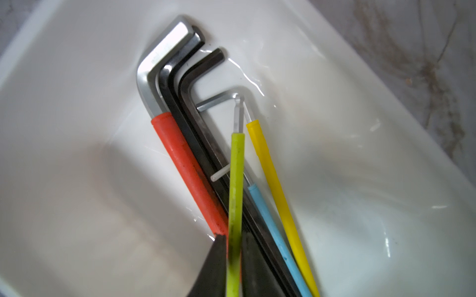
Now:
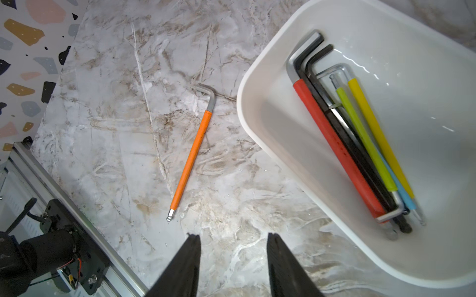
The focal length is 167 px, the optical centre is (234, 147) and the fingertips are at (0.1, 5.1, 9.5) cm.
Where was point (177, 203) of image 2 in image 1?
out of view
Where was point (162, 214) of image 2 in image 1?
out of view
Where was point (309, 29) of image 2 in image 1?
[169, 12]
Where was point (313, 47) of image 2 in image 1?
[188, 51]
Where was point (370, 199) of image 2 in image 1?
out of view
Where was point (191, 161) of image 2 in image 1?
out of view
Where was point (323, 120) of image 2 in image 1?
[205, 194]
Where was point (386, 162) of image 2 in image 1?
[291, 254]
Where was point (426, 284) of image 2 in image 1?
out of view
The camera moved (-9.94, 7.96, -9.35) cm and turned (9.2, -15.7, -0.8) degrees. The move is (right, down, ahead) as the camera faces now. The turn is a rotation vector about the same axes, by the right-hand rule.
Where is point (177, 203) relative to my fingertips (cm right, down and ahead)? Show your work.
In image 1: out of view, so can't triangulate
Depth ≈ 26.9 cm
Right of the camera ≈ -9.2 cm
Down from the camera ≈ 8.4 cm
From the fingertips = (right, down, depth) - fingertips = (-9.2, 8.4, 26.9) - (0.1, 5.1, 9.5) = (-9.3, 3.3, 17.4) cm
Would closing now pinch that exact spot? no
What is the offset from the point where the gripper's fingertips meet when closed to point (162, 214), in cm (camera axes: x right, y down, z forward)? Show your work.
In image 1: out of view, so can't triangulate
Depth ≈ 28.4 cm
Right of the camera ≈ -12.2 cm
Down from the camera ≈ 10.7 cm
From the fingertips = (right, down, depth) - fingertips = (-12.2, 10.7, 28.4) - (0.1, 5.1, 9.5) = (-12.3, 5.6, 18.9) cm
Would closing now pinch that exact spot? no
